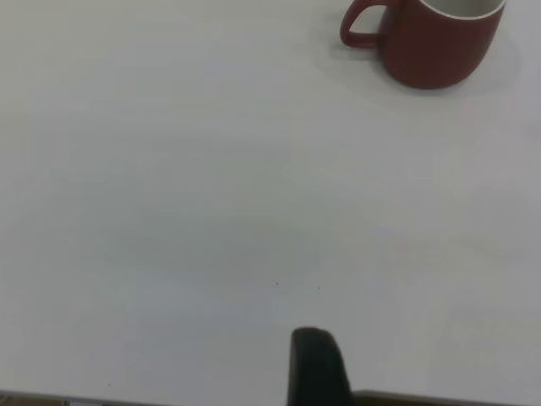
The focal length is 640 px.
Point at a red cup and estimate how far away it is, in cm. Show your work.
Position in the image: (450, 46)
Endpoints: (341, 26), (497, 26)
Span in pixels = 497 - 341 = 156 px
Real span ~ 12.1 cm
Depth = focal length * real span / span in pixels = 640 * 12.1 / 156 = 49.6 cm
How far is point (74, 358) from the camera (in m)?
0.45
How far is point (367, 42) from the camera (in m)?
0.56
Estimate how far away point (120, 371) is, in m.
0.45
